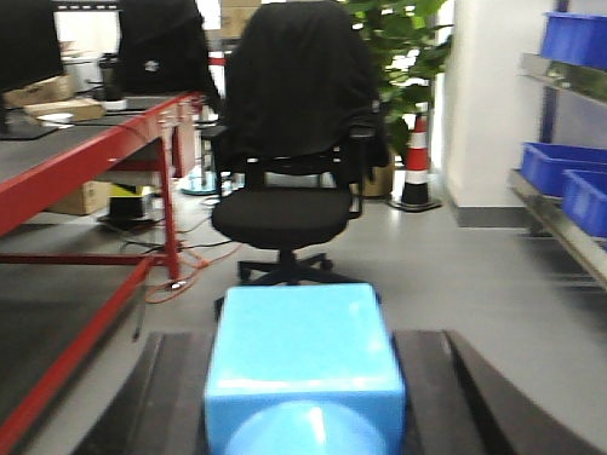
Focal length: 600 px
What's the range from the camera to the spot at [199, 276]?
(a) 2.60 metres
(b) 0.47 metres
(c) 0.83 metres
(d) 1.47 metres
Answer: (a)
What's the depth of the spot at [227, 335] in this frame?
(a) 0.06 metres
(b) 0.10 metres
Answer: (b)
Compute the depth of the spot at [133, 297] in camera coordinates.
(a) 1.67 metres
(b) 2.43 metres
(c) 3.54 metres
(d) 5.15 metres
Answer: (b)
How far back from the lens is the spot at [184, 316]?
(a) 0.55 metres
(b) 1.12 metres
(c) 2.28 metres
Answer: (c)
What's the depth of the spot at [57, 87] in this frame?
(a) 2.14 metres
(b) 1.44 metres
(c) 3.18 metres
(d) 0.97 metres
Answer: (a)
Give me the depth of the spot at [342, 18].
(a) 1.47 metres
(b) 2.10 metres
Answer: (b)
